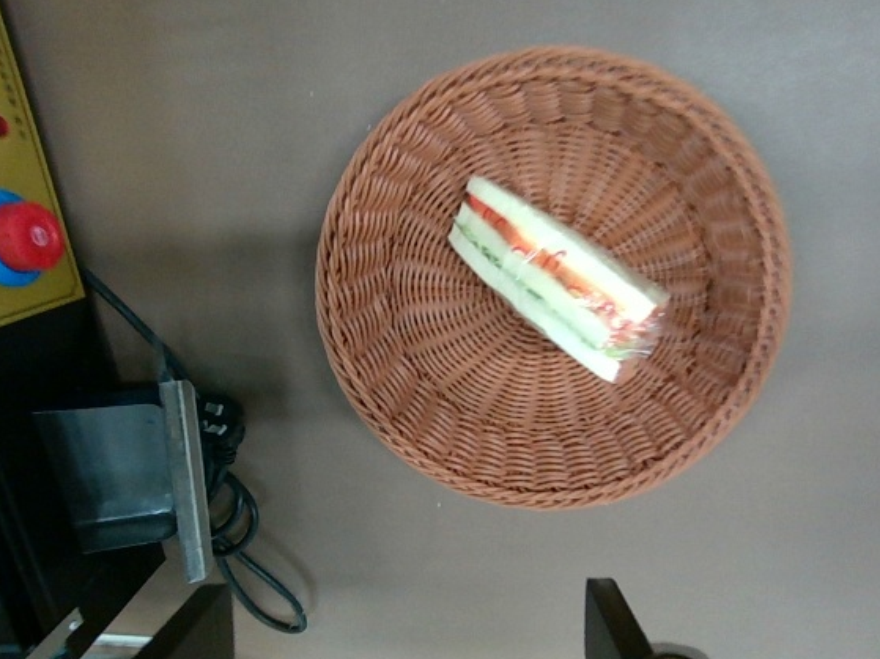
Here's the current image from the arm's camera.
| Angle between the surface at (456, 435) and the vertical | 30° |
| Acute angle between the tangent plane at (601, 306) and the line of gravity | 51° |
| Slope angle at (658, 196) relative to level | 14° |
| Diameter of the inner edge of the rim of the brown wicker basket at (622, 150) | 10.8 inches |
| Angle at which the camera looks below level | 71° |
